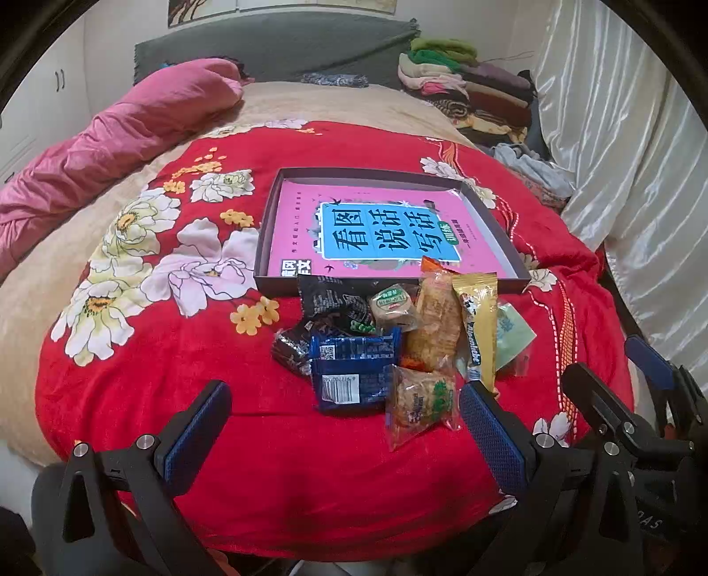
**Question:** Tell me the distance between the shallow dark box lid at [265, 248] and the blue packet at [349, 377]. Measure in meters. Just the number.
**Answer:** 0.164

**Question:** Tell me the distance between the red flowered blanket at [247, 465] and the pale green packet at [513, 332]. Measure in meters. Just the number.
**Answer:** 0.241

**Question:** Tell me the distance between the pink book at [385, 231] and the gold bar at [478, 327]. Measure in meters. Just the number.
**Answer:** 0.181

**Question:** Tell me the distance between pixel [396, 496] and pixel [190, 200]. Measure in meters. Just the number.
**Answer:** 0.419

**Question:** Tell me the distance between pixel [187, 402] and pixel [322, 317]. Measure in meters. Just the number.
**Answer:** 0.133

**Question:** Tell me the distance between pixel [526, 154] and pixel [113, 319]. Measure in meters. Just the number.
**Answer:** 1.928

